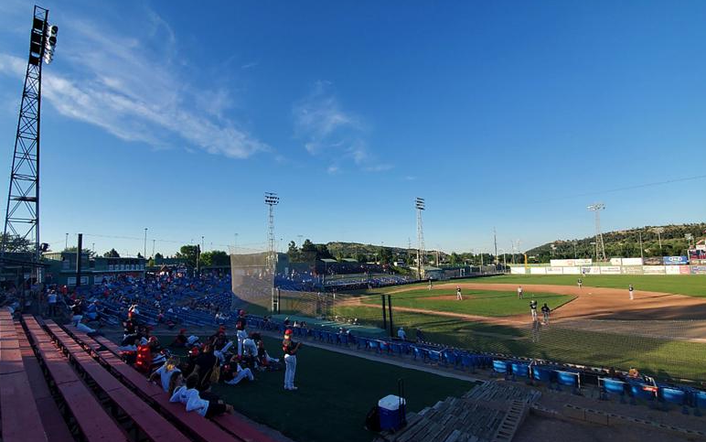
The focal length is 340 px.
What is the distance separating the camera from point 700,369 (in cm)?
1185

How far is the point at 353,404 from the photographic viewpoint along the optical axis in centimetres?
874

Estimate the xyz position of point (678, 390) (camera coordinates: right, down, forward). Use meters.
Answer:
(8.20, 4.28, 8.71)

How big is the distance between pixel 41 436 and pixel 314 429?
4.52 m

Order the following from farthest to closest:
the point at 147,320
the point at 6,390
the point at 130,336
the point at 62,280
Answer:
the point at 62,280 > the point at 147,320 > the point at 130,336 > the point at 6,390

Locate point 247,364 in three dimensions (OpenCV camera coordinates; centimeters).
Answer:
(-343, 469, 1113)

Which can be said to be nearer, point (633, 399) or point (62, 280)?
point (633, 399)

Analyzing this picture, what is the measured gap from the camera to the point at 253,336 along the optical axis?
39.9 ft

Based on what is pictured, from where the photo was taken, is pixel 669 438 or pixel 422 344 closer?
pixel 669 438

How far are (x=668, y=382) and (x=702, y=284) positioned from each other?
1884 inches

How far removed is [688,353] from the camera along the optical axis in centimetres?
1386

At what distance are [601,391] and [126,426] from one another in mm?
11730

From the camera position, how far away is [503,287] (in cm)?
4836

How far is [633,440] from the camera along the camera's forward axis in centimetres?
713

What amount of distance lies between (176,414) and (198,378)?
187 cm

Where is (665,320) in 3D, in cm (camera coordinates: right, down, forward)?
(1980, 636, 2190)

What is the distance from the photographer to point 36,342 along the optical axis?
11.3 meters

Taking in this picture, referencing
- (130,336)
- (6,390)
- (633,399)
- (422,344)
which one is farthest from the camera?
(422,344)

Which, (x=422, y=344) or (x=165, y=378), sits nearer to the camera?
(x=165, y=378)

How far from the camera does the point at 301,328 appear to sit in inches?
721

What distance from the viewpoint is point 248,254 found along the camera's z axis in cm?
2627

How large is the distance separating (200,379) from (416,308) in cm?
2443

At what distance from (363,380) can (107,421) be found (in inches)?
284
